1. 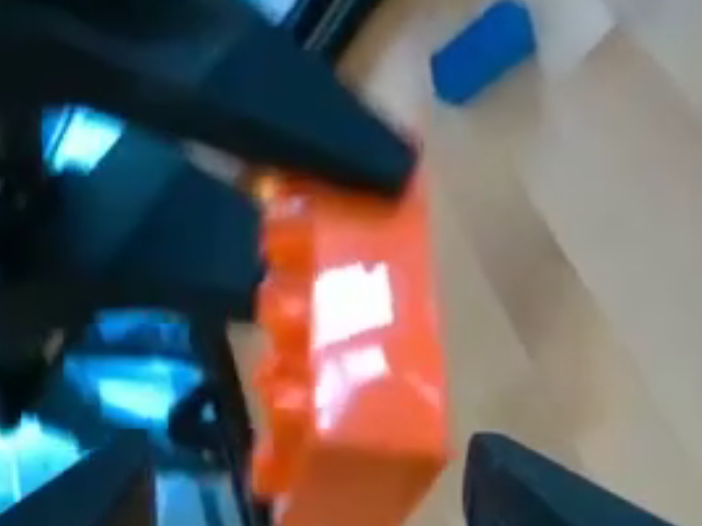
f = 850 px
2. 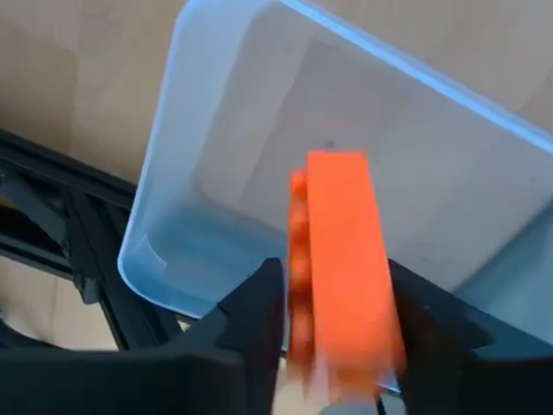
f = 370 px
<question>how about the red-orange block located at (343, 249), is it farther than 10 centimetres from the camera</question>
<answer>No.</answer>
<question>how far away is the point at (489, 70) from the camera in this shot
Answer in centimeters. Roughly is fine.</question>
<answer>Roughly 16 centimetres from the viewpoint.</answer>
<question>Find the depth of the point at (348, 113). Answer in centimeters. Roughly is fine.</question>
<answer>About 18 centimetres.</answer>
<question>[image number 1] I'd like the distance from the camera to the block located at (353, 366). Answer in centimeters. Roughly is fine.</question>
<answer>About 12 centimetres from the camera.</answer>
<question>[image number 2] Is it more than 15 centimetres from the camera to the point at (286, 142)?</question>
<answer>Yes.</answer>
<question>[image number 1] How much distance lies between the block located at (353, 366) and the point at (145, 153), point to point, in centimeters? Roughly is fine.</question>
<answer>They're about 10 centimetres apart.</answer>
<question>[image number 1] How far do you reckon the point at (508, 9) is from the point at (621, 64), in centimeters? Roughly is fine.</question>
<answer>About 9 centimetres.</answer>
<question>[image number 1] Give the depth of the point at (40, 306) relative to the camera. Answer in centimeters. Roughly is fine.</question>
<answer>I'd say 18 centimetres.</answer>
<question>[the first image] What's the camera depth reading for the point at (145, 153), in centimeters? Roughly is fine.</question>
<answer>20 centimetres from the camera.</answer>
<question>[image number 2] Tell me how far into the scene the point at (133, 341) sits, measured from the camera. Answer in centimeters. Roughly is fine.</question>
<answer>Roughly 15 centimetres.</answer>
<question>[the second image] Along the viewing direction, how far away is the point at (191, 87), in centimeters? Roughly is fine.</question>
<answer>Estimated at 17 centimetres.</answer>
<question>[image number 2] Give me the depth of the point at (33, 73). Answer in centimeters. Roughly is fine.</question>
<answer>Roughly 18 centimetres.</answer>
